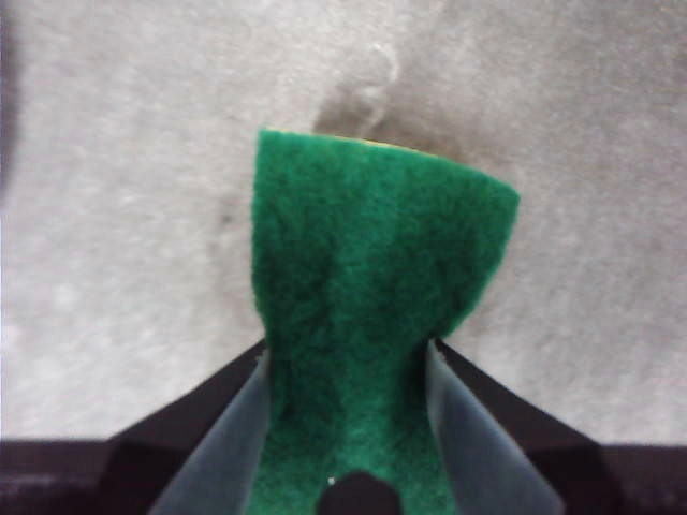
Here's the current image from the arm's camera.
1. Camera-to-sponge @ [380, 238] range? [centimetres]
12
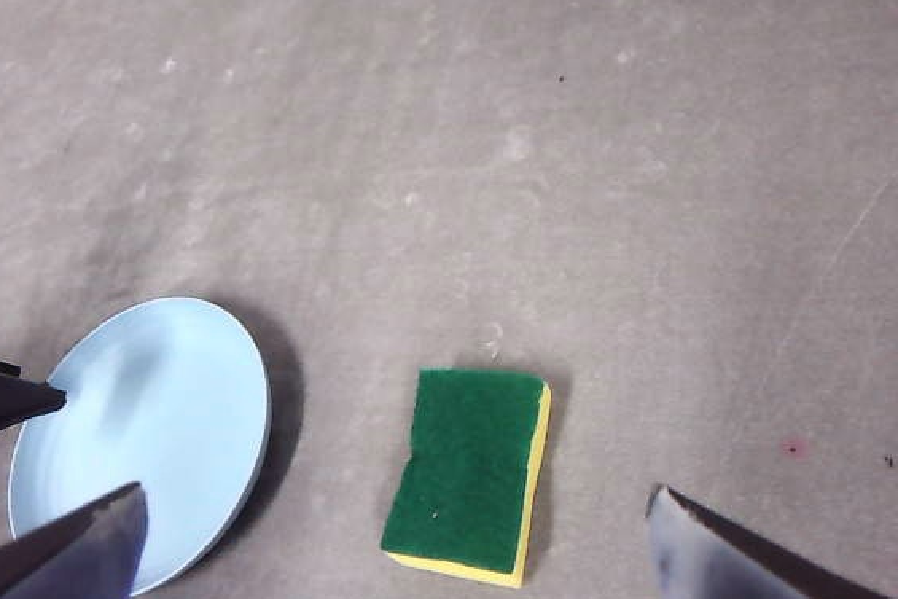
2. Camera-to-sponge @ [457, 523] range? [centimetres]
35
